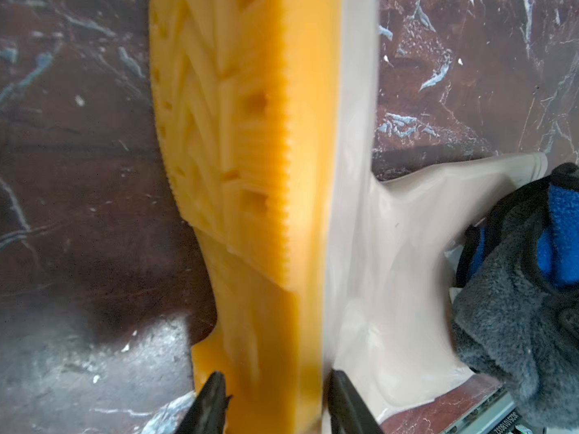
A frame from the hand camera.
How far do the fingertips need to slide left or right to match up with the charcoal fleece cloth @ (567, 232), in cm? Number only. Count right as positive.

16.1

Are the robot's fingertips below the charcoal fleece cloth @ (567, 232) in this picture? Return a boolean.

true

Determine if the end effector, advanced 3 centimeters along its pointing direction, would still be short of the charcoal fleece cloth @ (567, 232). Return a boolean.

true

